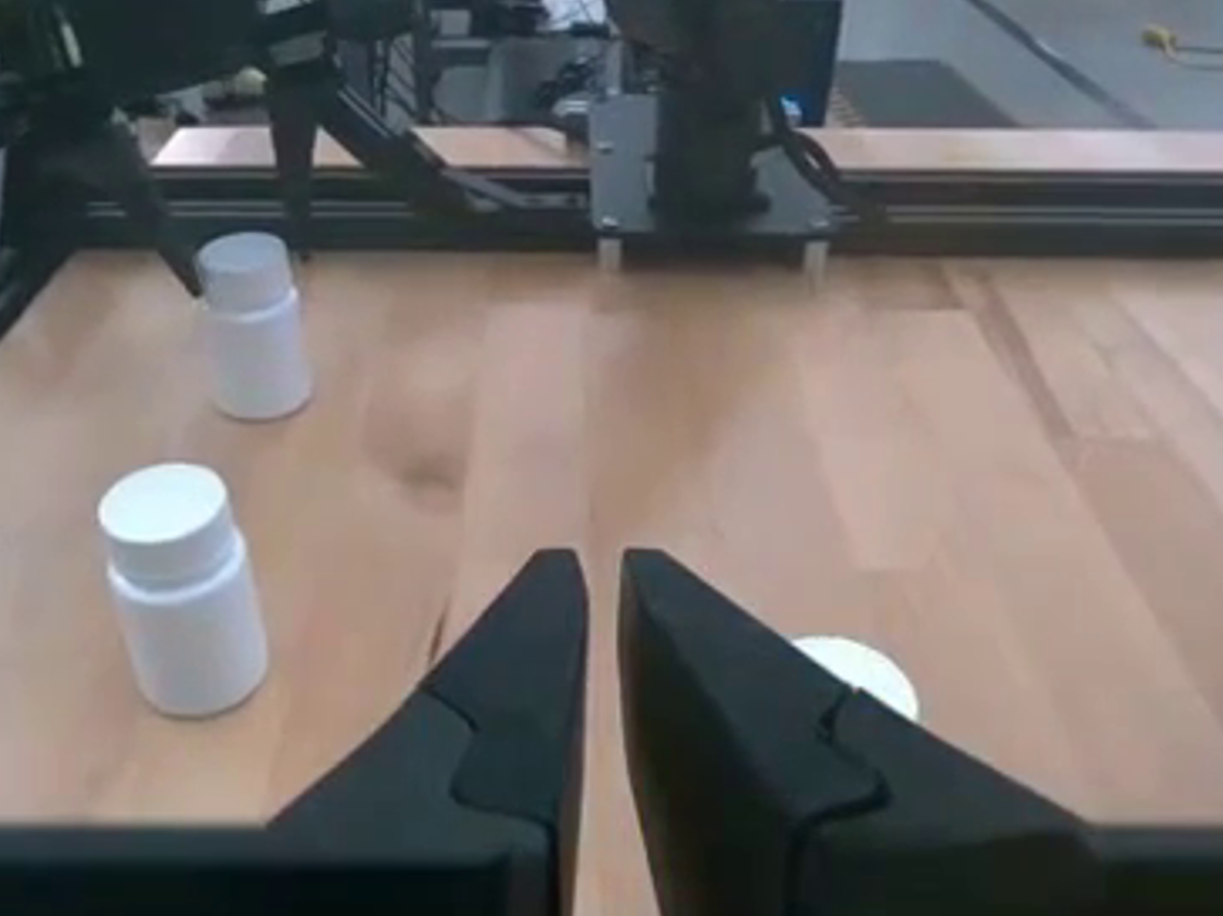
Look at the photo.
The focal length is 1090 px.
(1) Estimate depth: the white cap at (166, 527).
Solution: 30.0 cm
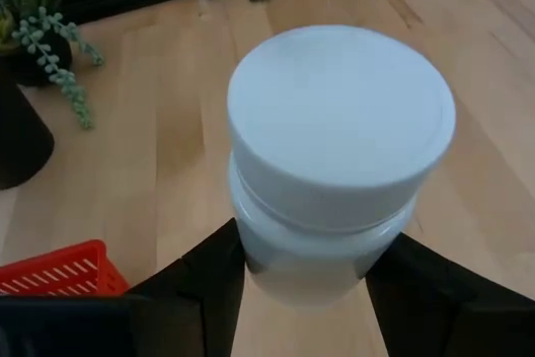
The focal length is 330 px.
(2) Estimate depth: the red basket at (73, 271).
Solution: 21.9 cm
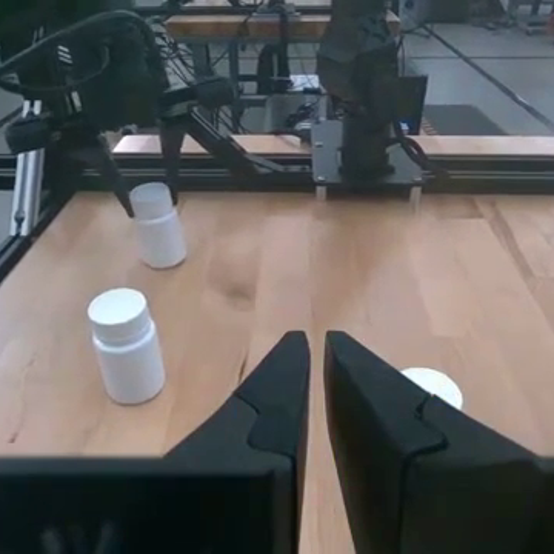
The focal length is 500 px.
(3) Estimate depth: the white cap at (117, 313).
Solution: 30.2 cm
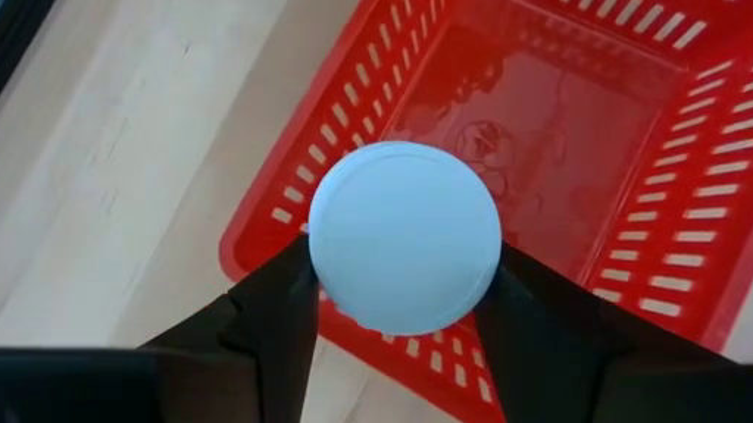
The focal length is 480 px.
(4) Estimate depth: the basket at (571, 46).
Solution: 17.7 cm
